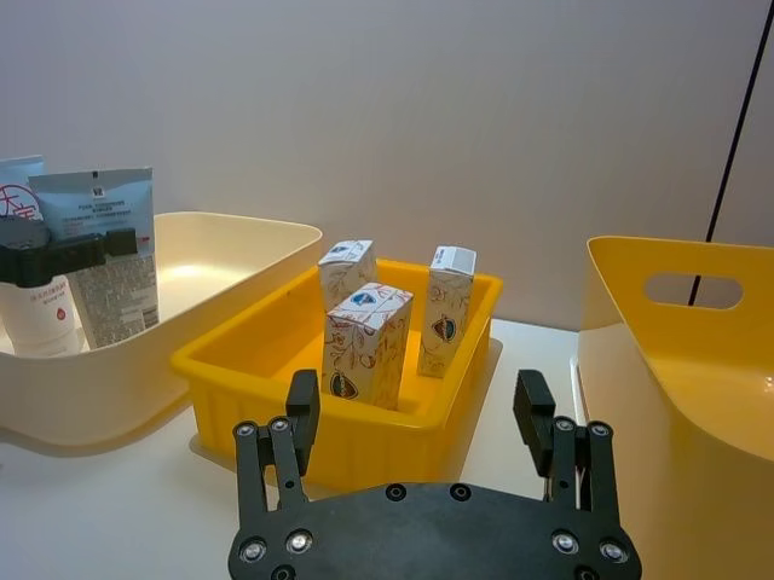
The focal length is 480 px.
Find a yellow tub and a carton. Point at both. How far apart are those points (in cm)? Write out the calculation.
Yellow tub: pixel (679, 375), depth: about 42.7 cm
Carton: pixel (452, 266), depth: about 37.3 cm
Gap across the image: about 23.3 cm
Depth gap = 42.7 - 37.3 = 5.4 cm
Straight-line distance = sqrt(gap across the image^2 + depth gap^2) = sqrt(23.3^2 + 5.4^2) = 23.9 cm
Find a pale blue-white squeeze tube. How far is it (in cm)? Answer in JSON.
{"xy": [85, 202], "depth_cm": 33.2}
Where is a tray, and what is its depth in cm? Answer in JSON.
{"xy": [420, 441], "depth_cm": 25.2}
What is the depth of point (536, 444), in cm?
15.1
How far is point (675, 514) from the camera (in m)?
0.190
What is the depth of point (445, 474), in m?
0.315
